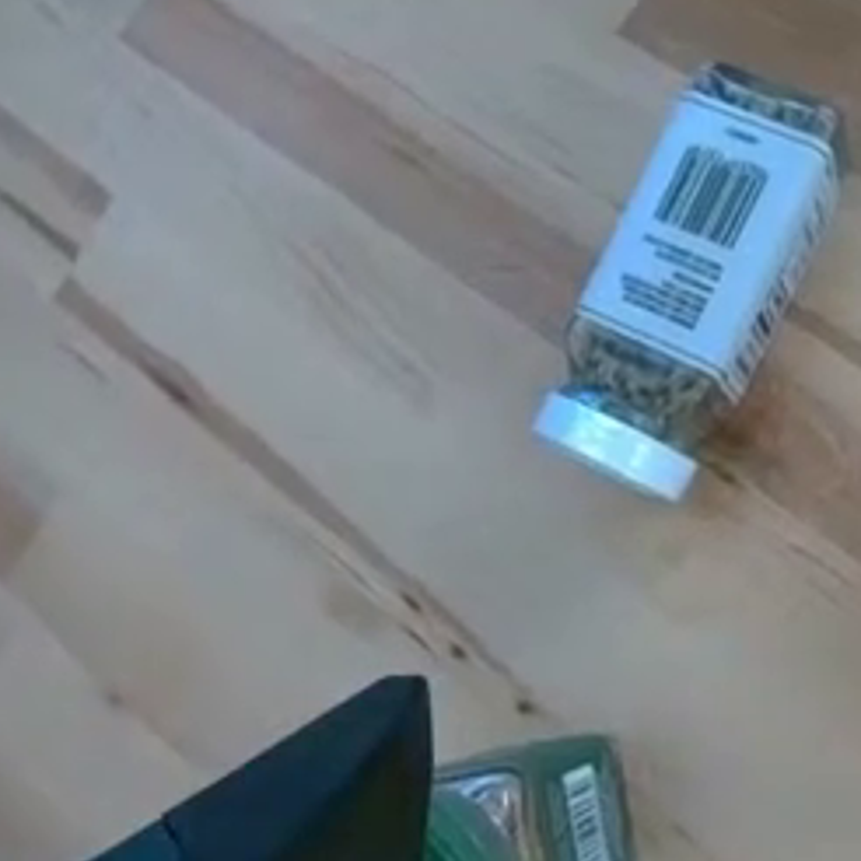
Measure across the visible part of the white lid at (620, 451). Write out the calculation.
Physical size ≈ 4.3 cm
Opposite edges: (540, 411), (687, 484)
Size in pixels = √((687 − 540)² + (484 − 411)²) = 164 px
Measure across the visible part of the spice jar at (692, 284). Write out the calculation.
Physical size ≈ 10.8 cm
Opposite edges: (601, 471), (789, 88)
Size in pixels = √((789 − 601)² + (471 − 88)²) = 427 px
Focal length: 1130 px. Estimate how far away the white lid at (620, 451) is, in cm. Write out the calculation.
Distance from the camera = focal length × physical size ÷ size in pixels = 1130 × 4.3 ÷ 164 = 29.6 cm
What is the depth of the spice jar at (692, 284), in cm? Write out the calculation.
Distance from the camera = focal length × physical size ÷ size in pixels = 1130 × 10.8 ÷ 427 = 28.6 cm
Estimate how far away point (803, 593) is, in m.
0.314
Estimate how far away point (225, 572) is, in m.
0.366
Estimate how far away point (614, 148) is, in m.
0.338
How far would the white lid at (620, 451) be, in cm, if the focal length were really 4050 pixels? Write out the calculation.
Distance from the camera = focal length × physical size ÷ size in pixels = 4050 × 4.3 ÷ 164 = 106.2 cm
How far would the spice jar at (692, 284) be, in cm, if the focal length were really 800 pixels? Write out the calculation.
Distance from the camera = focal length × physical size ÷ size in pixels = 800 × 10.8 ÷ 427 = 20.2 cm
